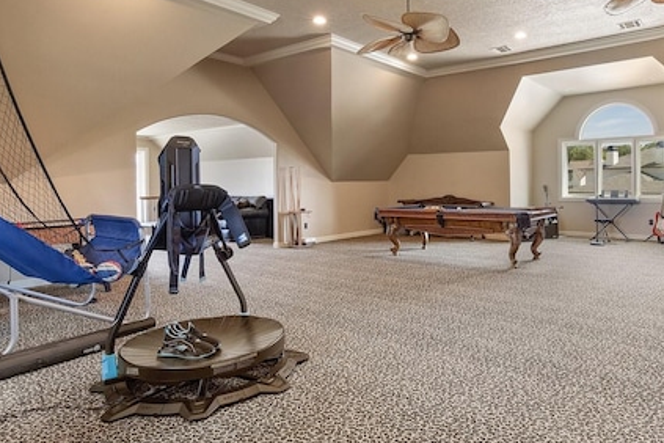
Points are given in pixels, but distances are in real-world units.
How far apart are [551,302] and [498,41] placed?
14.9ft

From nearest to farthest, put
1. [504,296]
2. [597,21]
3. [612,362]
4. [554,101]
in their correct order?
[612,362]
[504,296]
[597,21]
[554,101]

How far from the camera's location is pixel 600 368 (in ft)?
8.99

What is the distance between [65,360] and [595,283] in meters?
4.94

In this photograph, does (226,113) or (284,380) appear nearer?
(284,380)

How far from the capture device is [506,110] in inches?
330

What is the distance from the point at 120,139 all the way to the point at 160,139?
235 inches

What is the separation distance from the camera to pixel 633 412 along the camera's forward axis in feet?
7.22

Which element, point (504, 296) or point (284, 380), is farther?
point (504, 296)

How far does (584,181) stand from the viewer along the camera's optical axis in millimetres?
9081

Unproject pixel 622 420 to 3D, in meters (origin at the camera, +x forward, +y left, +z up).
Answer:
(2.14, -1.41, -0.96)

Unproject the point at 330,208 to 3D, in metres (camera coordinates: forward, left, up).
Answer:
(9.68, -0.01, 0.30)

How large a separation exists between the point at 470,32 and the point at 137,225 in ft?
16.8

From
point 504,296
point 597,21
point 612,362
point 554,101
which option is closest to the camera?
point 612,362

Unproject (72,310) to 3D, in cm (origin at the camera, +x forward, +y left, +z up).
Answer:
(346, 170, -57)

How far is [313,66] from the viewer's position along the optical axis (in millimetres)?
7501

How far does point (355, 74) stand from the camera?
7.80m

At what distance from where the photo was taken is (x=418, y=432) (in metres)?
2.20

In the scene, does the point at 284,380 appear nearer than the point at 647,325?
Yes

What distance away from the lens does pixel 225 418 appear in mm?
2510

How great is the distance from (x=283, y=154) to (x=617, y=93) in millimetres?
6680

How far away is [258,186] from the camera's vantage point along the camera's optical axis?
11.4m

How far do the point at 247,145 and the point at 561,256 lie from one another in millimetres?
7586
